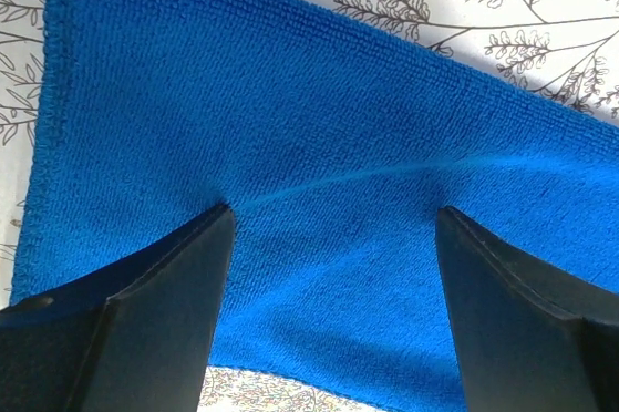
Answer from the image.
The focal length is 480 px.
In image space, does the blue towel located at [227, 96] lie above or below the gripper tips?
Above.
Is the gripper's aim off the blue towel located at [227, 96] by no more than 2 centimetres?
No.
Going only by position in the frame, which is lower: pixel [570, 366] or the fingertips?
Pixel [570, 366].
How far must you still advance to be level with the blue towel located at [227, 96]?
Approx. 1.0 centimetres.
